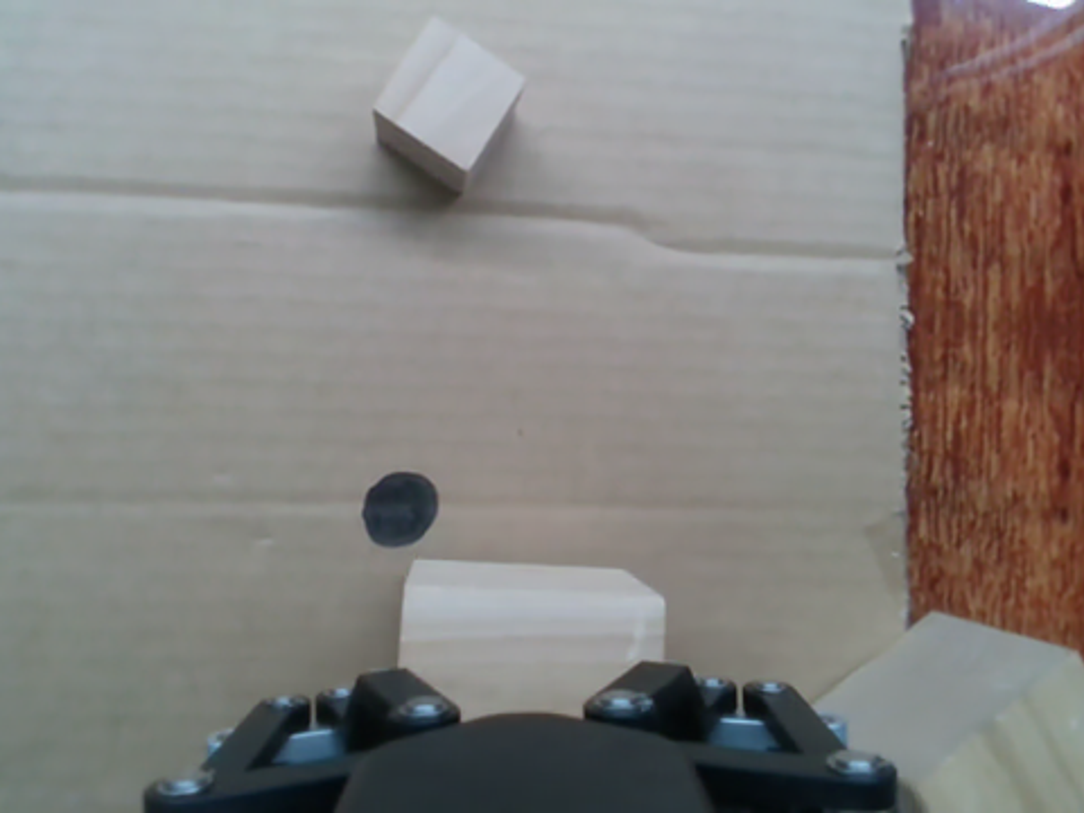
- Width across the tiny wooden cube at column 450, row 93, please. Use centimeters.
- Roughly 3.1 cm.
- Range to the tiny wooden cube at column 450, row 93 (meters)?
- Depth: 0.271 m.
